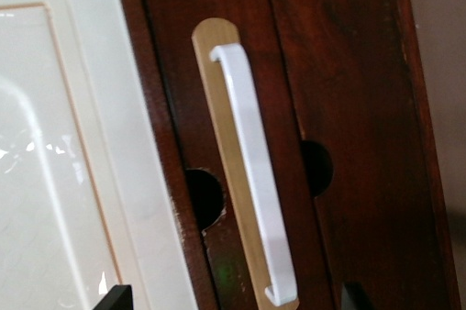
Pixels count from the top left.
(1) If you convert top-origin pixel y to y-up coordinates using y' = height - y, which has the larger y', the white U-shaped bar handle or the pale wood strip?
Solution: The pale wood strip
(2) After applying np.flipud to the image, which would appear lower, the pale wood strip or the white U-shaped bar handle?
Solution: The pale wood strip
